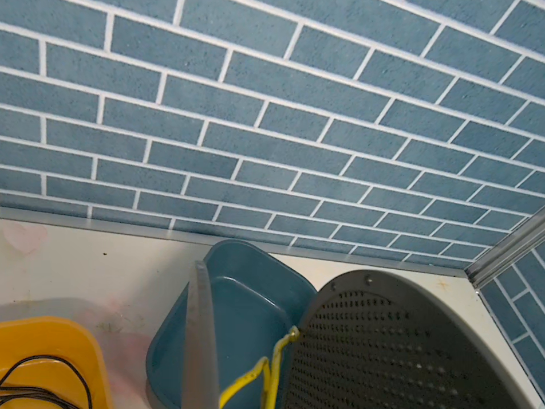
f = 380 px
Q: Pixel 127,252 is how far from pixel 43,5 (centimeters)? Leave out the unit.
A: 27.6
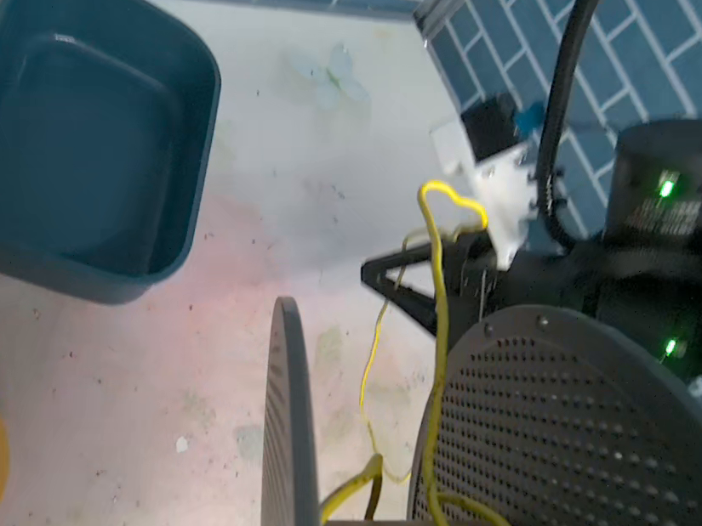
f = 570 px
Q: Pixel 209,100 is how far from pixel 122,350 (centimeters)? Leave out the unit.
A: 20.7
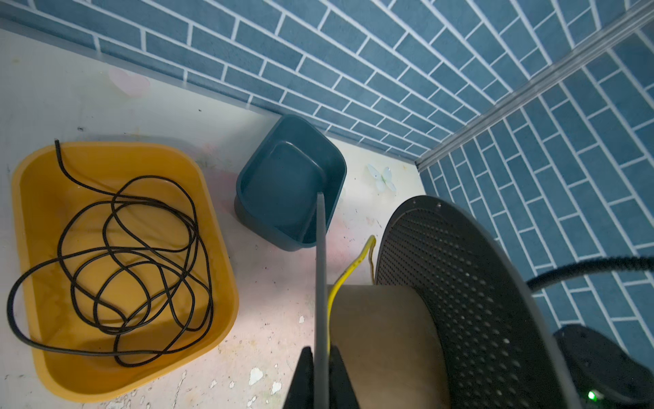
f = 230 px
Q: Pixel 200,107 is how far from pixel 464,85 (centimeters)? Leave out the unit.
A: 61.6
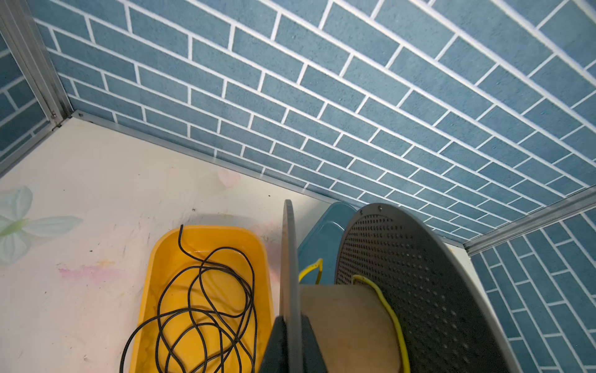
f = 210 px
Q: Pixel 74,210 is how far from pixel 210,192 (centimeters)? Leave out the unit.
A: 21.0
